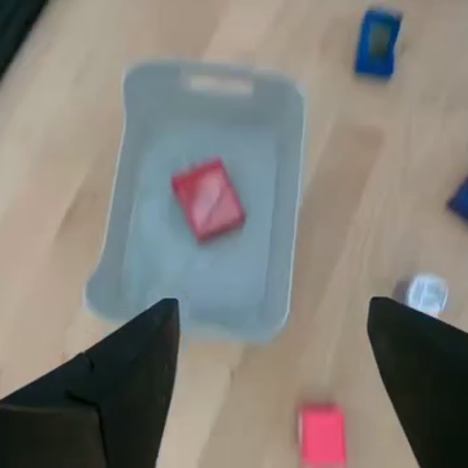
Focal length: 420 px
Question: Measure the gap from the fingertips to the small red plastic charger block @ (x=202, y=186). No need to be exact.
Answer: 25 cm.

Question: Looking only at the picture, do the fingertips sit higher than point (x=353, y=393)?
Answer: Yes.

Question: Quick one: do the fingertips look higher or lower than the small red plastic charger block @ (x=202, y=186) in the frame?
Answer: Lower.

